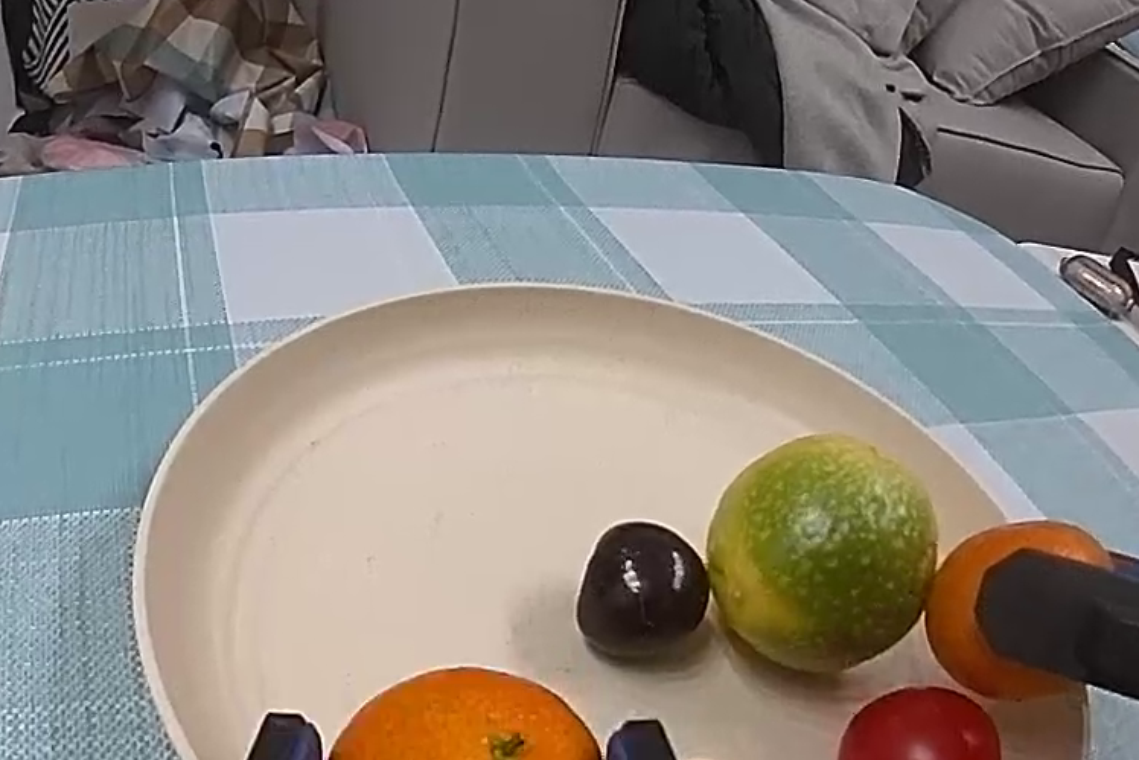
- the grey sofa @ (1005, 157) range from camera: 103.8 centimeters.
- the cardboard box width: Cardboard box not visible.
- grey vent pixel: Grey vent not found.
- cream plate (x, y): (367, 459)
- green-yellow citrus pixel: (824, 550)
